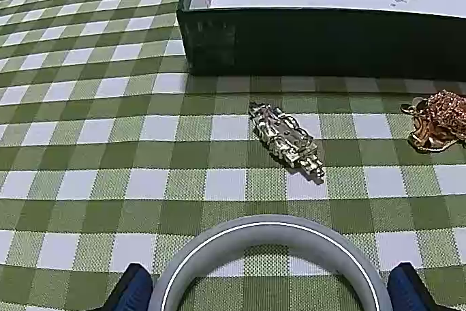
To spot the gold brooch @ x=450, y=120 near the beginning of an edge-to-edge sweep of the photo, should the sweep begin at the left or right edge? right
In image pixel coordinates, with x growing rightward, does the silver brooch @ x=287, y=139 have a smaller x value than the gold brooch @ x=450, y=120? yes
